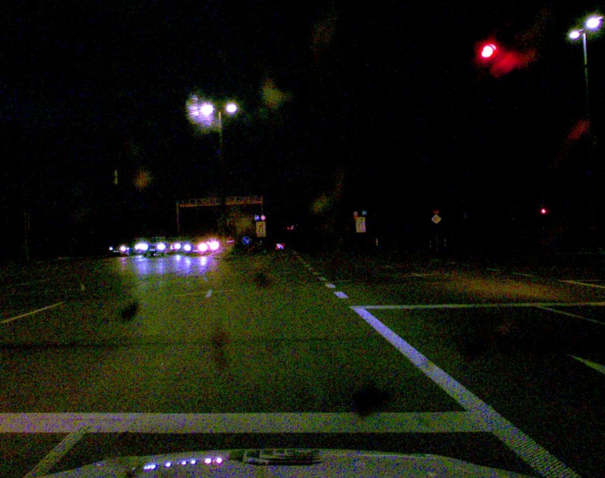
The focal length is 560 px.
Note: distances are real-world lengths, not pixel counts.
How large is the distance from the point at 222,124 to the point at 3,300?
29595 millimetres

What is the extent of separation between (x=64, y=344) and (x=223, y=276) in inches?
567

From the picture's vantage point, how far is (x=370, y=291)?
50.5ft

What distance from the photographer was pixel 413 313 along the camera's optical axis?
436 inches

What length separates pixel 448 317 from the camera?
10.6 meters

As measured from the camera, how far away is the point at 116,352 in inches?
296

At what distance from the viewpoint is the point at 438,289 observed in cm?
1598

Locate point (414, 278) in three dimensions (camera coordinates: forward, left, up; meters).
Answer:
(20.25, -3.91, -1.36)

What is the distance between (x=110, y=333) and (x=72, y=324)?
1.44m

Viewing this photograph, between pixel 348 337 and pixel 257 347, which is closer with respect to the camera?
pixel 257 347

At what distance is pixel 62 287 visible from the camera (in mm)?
18252

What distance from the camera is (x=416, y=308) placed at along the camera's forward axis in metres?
11.7

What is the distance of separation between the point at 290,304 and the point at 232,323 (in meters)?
2.84

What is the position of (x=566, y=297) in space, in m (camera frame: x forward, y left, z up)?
(13.54, -6.09, -1.34)

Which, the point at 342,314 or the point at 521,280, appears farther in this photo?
the point at 521,280

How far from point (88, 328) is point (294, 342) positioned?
381 centimetres

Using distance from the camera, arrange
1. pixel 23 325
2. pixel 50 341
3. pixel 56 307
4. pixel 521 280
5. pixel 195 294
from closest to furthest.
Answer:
1. pixel 50 341
2. pixel 23 325
3. pixel 56 307
4. pixel 195 294
5. pixel 521 280

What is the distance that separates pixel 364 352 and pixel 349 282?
11.5 metres

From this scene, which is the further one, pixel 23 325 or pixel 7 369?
pixel 23 325

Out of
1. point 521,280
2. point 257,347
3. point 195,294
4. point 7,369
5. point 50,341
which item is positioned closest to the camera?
point 7,369

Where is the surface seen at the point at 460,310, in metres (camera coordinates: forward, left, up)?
(11.48, -3.13, -1.41)

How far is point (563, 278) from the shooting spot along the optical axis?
62.1 feet

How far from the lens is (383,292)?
15.4m
